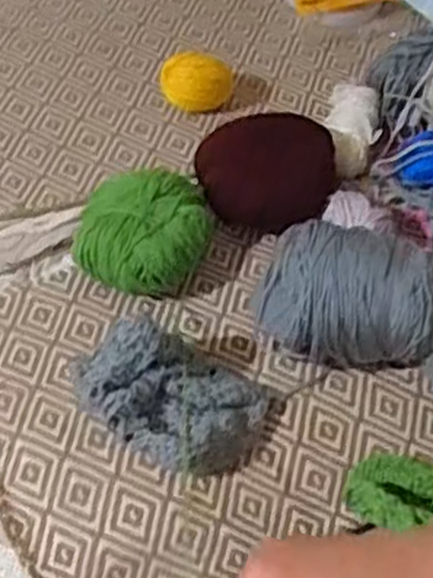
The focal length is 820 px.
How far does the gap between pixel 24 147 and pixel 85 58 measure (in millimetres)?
131

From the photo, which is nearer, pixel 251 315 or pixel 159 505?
pixel 159 505

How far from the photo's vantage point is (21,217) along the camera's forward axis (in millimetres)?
618

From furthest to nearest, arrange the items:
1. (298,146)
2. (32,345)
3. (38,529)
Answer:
(298,146)
(32,345)
(38,529)

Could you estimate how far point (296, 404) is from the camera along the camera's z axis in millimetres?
538

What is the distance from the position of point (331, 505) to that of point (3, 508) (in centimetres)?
20.0

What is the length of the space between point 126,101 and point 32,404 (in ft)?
0.967

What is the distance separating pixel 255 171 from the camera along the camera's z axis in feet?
1.997

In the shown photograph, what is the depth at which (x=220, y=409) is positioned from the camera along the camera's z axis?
1.689 ft

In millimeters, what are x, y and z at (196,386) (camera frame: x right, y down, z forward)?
(-13, 60, 515)

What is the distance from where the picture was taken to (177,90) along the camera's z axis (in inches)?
26.70

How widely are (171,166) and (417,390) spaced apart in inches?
10.29

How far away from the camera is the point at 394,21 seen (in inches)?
31.58

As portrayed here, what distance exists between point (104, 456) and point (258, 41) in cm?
44.5

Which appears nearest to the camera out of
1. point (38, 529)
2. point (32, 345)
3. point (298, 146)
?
point (38, 529)

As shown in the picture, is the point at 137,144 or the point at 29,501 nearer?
the point at 29,501

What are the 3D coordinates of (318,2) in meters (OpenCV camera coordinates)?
(0.100, -0.281, 0.788)

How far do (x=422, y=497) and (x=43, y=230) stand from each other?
0.328 meters

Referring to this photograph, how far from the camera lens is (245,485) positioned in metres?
0.514

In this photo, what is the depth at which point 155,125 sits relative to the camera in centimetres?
68.5

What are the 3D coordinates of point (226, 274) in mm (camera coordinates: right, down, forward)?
(7, -11, 597)

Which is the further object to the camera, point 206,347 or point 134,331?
point 206,347

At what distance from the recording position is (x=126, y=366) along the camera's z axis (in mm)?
499
